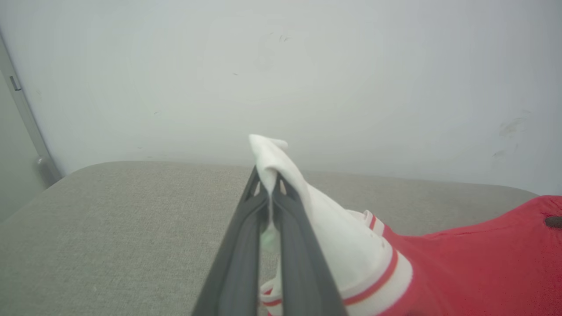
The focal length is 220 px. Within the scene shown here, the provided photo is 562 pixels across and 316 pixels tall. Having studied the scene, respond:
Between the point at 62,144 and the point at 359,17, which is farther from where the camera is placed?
the point at 62,144

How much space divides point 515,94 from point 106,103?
1152 mm

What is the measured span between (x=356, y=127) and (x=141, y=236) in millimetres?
553

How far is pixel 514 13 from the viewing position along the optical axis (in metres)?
0.500

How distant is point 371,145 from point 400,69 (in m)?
0.222

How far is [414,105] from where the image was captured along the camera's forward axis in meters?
0.594

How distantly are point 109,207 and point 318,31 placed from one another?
0.537 m

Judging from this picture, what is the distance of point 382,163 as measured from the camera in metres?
0.674

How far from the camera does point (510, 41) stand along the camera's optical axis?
528 mm

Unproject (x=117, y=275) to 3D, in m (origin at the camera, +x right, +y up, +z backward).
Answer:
(-0.179, -0.139, -0.228)

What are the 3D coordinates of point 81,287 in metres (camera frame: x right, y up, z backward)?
(-0.210, -0.145, -0.213)

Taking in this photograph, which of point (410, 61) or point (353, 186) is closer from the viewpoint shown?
point (353, 186)

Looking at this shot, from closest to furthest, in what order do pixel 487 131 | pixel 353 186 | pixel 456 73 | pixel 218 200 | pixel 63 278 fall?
pixel 63 278 → pixel 218 200 → pixel 353 186 → pixel 456 73 → pixel 487 131

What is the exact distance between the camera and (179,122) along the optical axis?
589mm

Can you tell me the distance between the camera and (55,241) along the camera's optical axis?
258 millimetres

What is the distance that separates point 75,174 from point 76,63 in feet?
0.986

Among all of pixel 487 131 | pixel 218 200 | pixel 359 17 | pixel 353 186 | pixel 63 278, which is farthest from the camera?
pixel 487 131

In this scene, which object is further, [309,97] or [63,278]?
[309,97]

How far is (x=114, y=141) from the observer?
611 millimetres

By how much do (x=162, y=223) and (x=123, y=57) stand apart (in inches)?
17.44

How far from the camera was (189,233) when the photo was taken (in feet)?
0.939

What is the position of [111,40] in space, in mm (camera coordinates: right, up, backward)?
(-395, 258, -489)

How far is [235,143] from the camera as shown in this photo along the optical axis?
621 millimetres
